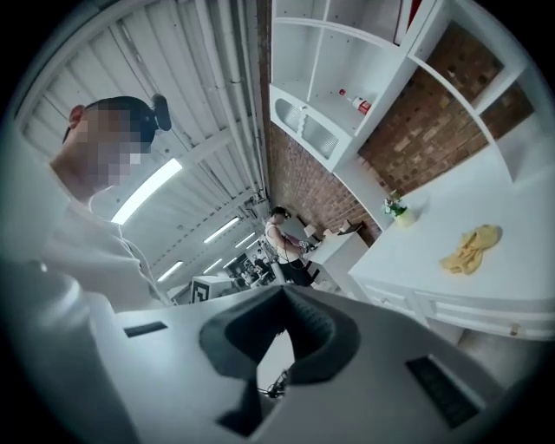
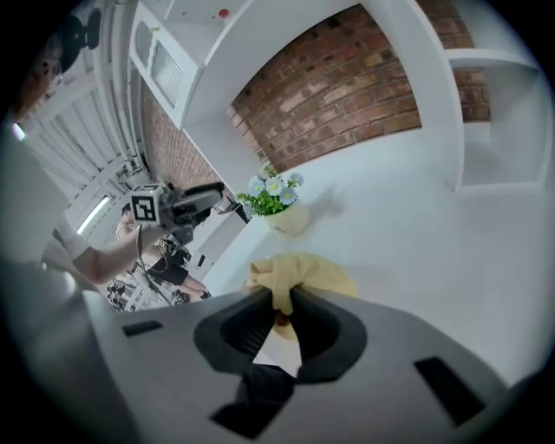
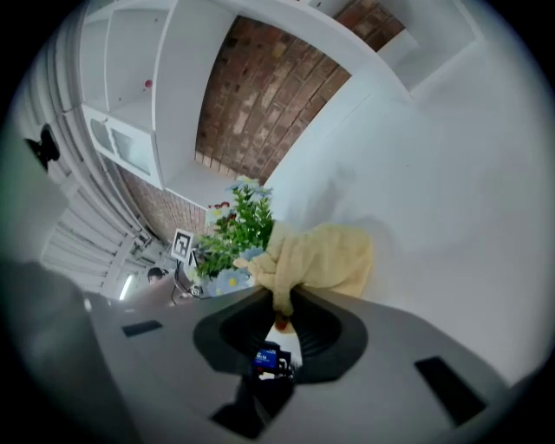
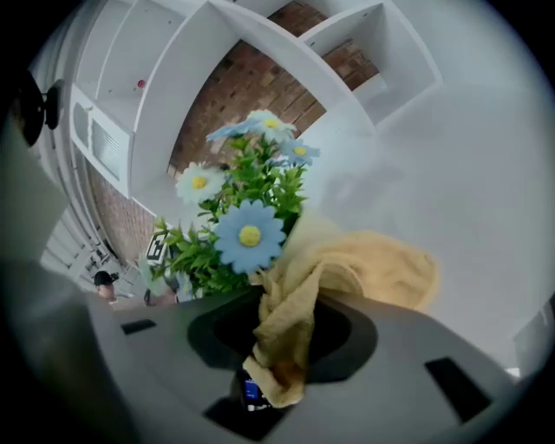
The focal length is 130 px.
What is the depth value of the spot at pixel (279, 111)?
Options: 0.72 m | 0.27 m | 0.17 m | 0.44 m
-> 0.44 m
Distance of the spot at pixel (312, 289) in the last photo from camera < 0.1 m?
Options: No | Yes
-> Yes
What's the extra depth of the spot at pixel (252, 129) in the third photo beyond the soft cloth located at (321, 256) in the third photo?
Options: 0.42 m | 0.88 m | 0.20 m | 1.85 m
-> 0.42 m
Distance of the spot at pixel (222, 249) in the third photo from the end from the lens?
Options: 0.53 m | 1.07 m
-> 1.07 m
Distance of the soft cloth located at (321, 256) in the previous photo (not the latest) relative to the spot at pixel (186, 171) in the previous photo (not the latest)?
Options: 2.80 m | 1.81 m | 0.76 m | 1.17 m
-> 0.76 m
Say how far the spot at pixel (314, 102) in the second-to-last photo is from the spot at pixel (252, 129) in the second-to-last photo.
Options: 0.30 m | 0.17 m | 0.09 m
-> 0.30 m
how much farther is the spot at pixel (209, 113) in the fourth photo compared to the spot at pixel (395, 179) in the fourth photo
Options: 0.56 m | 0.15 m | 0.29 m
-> 0.29 m
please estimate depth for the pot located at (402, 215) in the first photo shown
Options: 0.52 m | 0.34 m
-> 0.52 m
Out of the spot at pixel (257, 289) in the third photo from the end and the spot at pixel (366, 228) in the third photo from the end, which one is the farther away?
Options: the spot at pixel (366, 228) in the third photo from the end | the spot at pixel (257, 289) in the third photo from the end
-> the spot at pixel (366, 228) in the third photo from the end
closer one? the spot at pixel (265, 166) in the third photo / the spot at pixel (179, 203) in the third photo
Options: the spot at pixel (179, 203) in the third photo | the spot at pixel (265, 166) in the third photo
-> the spot at pixel (265, 166) in the third photo
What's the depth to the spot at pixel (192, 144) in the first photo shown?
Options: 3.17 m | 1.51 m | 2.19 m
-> 1.51 m
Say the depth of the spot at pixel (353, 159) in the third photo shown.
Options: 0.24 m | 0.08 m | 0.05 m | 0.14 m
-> 0.24 m
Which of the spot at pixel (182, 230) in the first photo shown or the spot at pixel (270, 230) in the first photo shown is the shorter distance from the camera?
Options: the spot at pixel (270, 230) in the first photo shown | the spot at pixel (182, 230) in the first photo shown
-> the spot at pixel (270, 230) in the first photo shown
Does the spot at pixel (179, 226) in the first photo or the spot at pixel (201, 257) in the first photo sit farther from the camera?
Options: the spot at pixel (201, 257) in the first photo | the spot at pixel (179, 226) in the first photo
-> the spot at pixel (201, 257) in the first photo
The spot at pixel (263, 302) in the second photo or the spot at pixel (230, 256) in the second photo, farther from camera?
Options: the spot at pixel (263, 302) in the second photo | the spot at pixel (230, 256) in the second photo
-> the spot at pixel (230, 256) in the second photo
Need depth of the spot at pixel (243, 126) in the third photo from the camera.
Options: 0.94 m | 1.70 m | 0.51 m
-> 0.51 m
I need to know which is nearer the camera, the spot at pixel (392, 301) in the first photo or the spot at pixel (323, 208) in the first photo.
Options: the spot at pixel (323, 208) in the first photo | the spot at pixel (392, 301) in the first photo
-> the spot at pixel (392, 301) in the first photo
